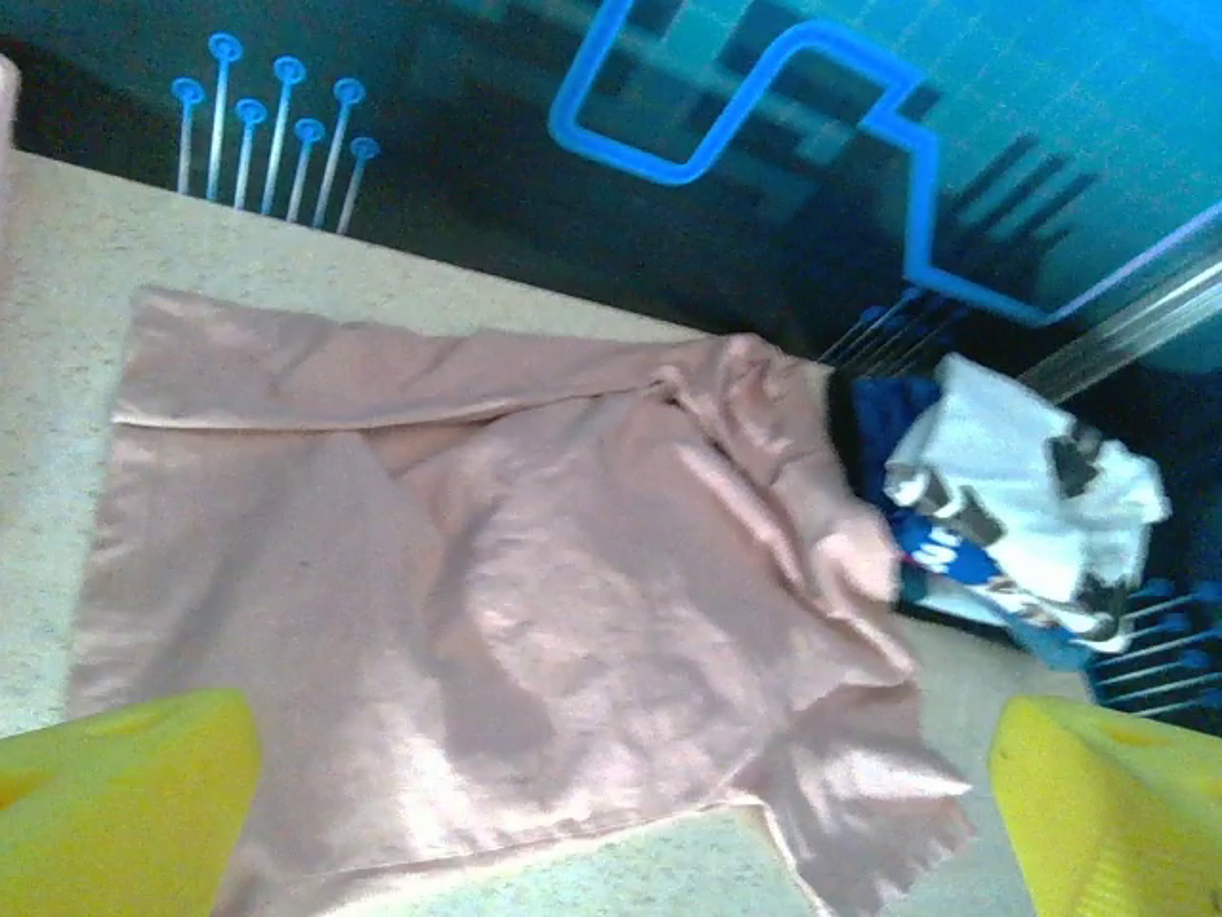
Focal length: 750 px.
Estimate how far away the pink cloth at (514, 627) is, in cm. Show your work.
Real size ≈ 58.6 cm
Edges: (84, 594), (910, 658)
Size in pixels = √((910 − 84)² + (658 − 594)²) = 828 px
Depth = focal length × real size ÷ size in pixels = 750 × 58.6 ÷ 828 = 53.1 cm
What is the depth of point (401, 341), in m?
0.556
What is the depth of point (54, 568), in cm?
38.1
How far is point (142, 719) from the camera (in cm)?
8.1
